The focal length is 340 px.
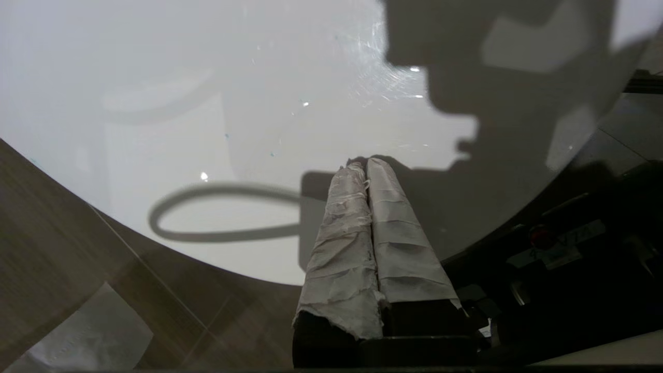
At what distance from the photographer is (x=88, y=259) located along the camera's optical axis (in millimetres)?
549

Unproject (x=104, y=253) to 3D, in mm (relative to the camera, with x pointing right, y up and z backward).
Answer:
(-393, -110, -572)

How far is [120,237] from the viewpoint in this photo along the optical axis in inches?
23.86

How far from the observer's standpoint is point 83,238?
555 mm

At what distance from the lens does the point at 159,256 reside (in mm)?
652

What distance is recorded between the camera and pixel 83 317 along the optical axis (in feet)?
1.511

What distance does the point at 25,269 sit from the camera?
18.77 inches

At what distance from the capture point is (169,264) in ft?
2.157

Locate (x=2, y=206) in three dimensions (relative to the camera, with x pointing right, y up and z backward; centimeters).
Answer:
(-47.8, -2.5, -48.3)

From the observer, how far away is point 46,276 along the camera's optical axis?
0.494 m

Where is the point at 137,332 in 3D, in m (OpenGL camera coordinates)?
(-0.303, -0.222, -0.514)

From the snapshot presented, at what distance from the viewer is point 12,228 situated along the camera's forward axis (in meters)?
0.481
